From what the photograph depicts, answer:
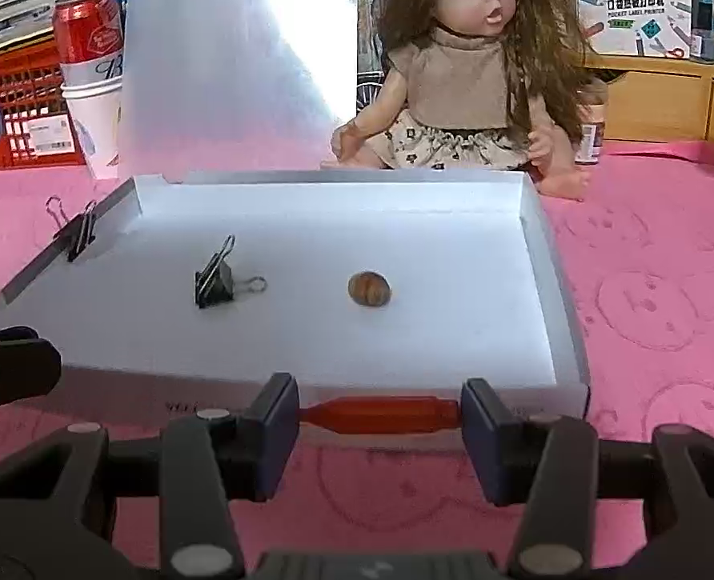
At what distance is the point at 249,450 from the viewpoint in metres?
0.095

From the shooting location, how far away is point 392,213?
0.413 metres

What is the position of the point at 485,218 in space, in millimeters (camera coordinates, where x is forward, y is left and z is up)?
(399, -87, 48)

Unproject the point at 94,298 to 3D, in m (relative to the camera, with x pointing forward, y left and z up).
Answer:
(0.342, 0.160, -0.007)

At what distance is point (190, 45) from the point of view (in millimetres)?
498

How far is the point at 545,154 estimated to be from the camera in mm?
413

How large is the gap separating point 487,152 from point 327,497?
348 millimetres

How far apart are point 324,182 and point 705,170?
13.67 inches

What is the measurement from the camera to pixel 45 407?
0.259m

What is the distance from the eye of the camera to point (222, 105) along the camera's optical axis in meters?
0.503

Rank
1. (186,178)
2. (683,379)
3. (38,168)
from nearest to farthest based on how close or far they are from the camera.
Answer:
(683,379), (186,178), (38,168)

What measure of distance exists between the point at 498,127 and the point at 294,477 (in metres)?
0.345

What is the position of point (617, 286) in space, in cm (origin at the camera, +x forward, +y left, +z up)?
(33.0, -15.4, 0.1)

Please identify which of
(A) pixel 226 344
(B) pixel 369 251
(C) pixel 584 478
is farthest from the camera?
(B) pixel 369 251

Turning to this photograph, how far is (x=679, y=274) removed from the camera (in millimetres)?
333

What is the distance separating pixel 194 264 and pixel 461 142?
0.798 ft

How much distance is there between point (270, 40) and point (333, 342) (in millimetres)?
321

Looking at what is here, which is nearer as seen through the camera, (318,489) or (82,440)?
(82,440)

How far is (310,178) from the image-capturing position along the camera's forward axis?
1.375 feet

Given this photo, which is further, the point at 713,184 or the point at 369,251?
the point at 713,184

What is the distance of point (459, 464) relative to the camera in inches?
9.00

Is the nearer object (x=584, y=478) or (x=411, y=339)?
(x=584, y=478)

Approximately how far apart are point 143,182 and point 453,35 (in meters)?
0.269
